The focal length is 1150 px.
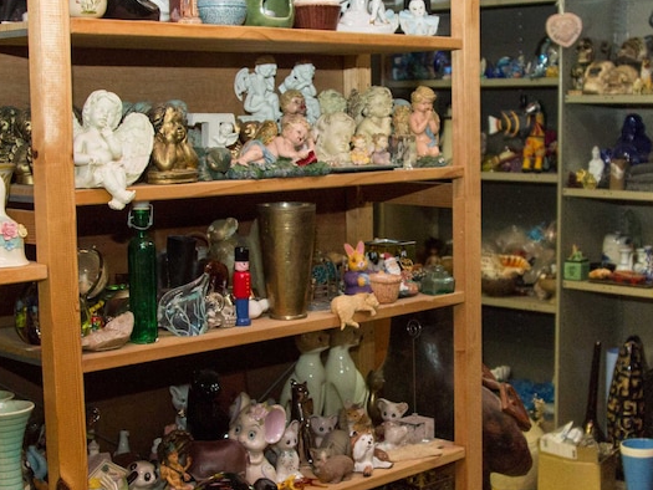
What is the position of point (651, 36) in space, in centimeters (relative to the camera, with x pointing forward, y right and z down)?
(490, 139, -89)

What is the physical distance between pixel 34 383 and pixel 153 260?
1.36 feet

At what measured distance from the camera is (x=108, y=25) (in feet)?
7.17

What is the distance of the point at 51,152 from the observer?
2102mm

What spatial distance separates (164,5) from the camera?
2.49m

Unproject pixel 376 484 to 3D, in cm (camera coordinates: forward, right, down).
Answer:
(278, 12, 58)

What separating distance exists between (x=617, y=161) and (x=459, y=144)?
2.07 meters

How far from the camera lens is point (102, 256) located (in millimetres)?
2390

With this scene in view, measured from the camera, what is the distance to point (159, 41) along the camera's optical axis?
2.49 m

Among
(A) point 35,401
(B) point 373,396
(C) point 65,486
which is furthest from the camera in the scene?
(B) point 373,396

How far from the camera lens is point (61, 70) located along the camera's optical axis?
2.10 metres

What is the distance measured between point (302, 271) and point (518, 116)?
2.84 meters

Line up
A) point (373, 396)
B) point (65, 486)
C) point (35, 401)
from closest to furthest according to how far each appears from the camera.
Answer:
point (65, 486), point (35, 401), point (373, 396)

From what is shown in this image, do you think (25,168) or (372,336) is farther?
(372,336)

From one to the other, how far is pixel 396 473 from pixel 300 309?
1.68ft

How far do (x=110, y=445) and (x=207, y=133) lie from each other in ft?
2.51

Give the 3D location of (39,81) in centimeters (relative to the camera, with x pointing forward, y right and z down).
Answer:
(208, -51, -29)

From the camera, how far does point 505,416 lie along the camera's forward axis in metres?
3.17

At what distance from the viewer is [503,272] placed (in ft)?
16.9

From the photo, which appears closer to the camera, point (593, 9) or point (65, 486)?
point (65, 486)

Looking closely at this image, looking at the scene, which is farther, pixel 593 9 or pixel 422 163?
pixel 593 9

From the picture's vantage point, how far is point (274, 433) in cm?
268

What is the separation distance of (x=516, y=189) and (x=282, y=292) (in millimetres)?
3197
